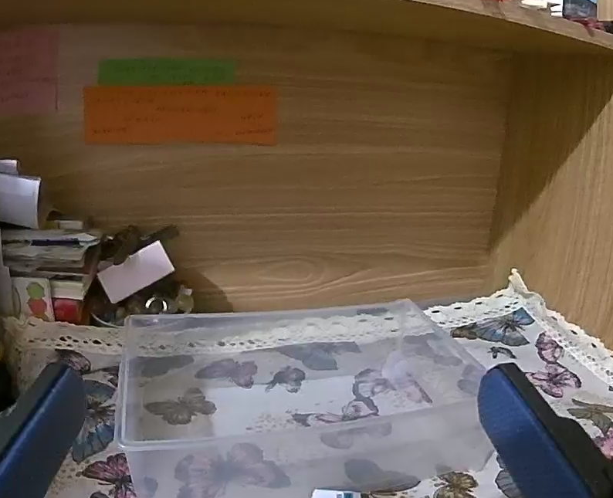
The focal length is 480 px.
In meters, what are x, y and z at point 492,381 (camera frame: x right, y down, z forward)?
(0.045, 0.032, 0.105)

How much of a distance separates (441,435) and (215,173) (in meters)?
0.35

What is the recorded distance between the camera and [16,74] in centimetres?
39.8

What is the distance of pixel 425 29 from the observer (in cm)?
42.5

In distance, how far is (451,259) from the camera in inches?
24.81

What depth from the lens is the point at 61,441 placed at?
85 millimetres

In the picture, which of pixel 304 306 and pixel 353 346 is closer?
pixel 353 346

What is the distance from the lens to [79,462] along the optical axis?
0.29m

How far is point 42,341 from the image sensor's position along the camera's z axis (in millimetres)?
379

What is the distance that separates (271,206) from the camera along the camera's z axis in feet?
1.75

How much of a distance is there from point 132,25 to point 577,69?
0.49 m

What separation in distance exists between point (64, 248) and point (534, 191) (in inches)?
20.81

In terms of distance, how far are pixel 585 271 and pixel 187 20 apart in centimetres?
50.1

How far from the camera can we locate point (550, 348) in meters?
0.50

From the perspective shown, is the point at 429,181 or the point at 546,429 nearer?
the point at 546,429

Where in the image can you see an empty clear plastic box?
(289,398)

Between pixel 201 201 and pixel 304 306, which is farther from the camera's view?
pixel 304 306

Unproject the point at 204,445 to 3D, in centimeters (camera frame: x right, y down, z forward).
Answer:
(-5.5, 10.9, 24.1)
